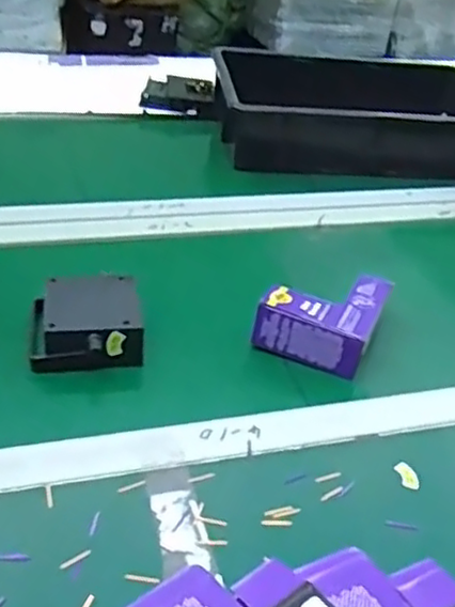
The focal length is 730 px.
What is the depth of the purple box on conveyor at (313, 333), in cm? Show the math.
Opposite edges: (264, 294), (373, 332)
True size ~ 10.5 cm
Size in pixels = sqrt((373 - 264)**2 + (332 - 294)**2) = 115 px
Distance = focal length * true size / size in pixels = 730 * 10.5 / 115 = 66.7 cm
